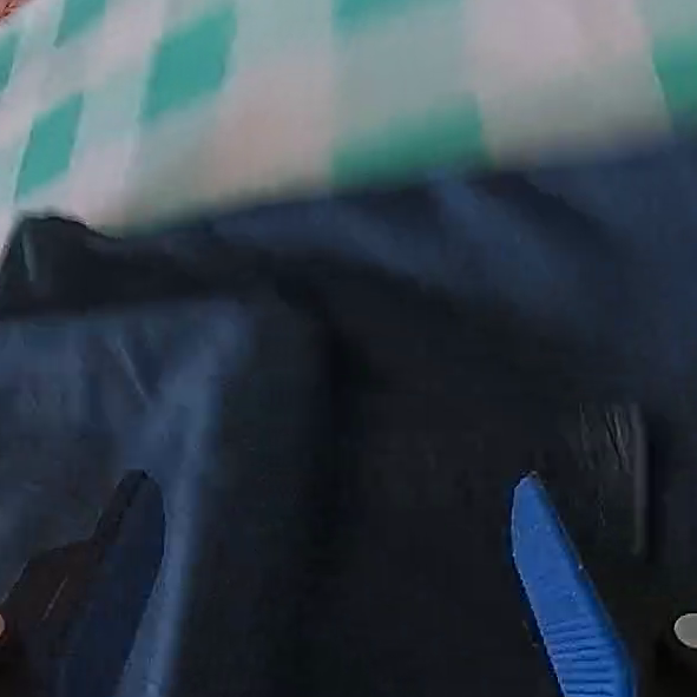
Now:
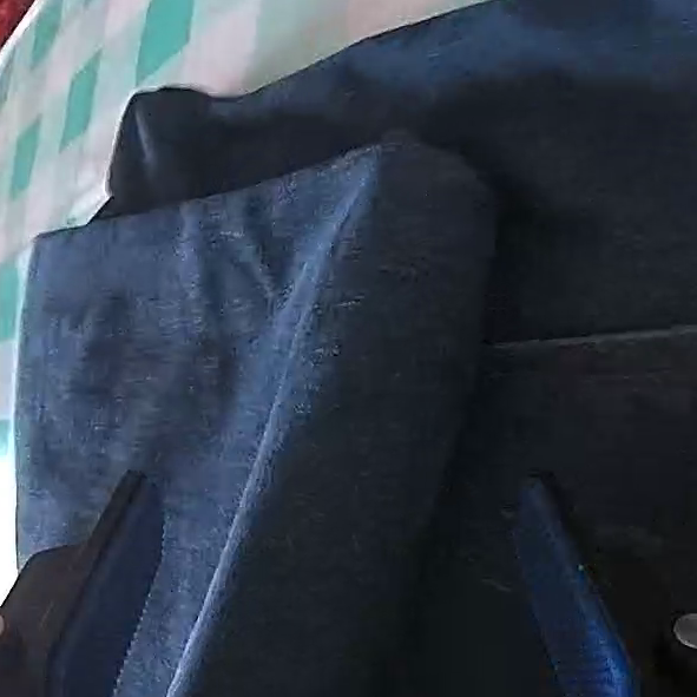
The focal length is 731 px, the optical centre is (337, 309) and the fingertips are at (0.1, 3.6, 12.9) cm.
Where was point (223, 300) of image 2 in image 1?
[102, 402]
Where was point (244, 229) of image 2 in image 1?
[122, 345]
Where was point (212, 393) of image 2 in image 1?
[90, 480]
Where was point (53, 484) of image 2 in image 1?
out of view
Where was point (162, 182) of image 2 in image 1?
[40, 296]
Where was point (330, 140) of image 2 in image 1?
[184, 280]
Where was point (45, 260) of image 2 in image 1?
out of view
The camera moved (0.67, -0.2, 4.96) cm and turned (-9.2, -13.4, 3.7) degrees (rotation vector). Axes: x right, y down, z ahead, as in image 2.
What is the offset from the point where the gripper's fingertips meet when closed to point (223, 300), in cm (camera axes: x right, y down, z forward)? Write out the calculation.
In image 1: (102, 402)
Lens distortion: too large to triangulate
Depth by eye ≈ 19.0 cm
Right of the camera = (x − centre x) × depth ÷ focal length = (223 − 337) × 19.0 ÷ 731 = -3.0 cm
Down from the camera = (y − centre y) × depth ÷ focal length = (300 − 309) × 19.0 ÷ 731 = -0.2 cm
Offset = (right, down, depth) − fingertips = (-3.0, -0.2, 19.0) − (0.1, 3.6, 12.9) = (-3.1, -3.8, 6.1) cm
Is that point where the fingertips would close? no
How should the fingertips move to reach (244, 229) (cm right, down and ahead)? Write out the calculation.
In image 1: (122, 345)
Lens distortion: too large to triangulate
Depth by eye ≈ 18.7 cm
Right of the camera = (x − centre x) × depth ÷ focal length = (244 − 337) × 18.7 ÷ 731 = -2.4 cm
Down from the camera = (y − centre y) × depth ÷ focal length = (229 − 309) × 18.7 ÷ 731 = -2.0 cm
Offset = (right, down, depth) − fingertips = (-2.4, -2.0, 18.7) − (0.1, 3.6, 12.9) = (-2.5, -5.6, 5.8) cm
Is that point where the fingertips would close? no
